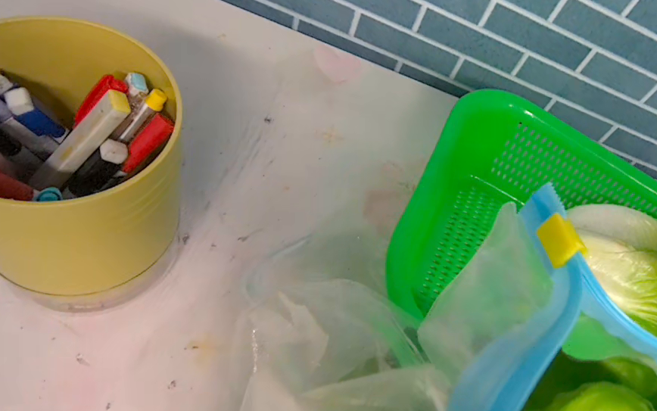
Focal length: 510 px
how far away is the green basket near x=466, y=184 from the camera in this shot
Approximately 52.6 centimeters.
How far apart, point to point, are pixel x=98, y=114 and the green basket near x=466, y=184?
Approximately 33.6 centimeters.
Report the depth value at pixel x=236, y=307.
Approximately 43.3 centimeters.
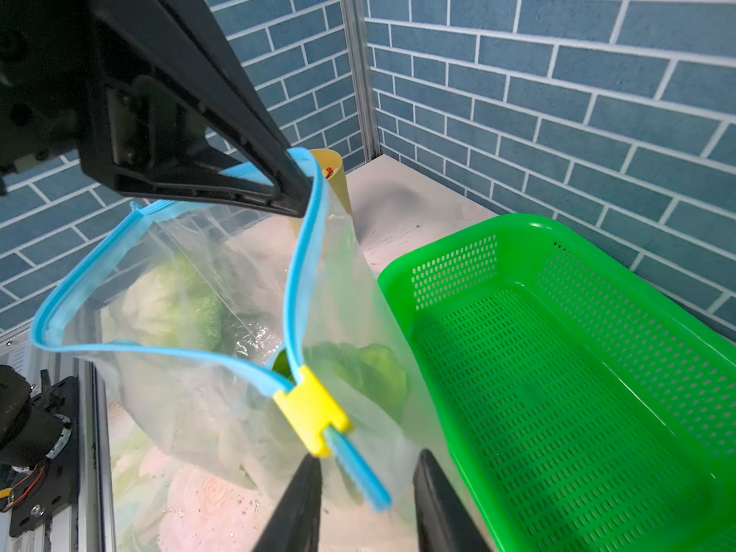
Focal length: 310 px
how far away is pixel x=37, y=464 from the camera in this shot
Approximately 38.2 centimeters.
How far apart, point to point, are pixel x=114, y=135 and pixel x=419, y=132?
Approximately 65.5 centimeters.
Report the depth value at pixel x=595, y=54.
Approximately 37.8 centimeters.
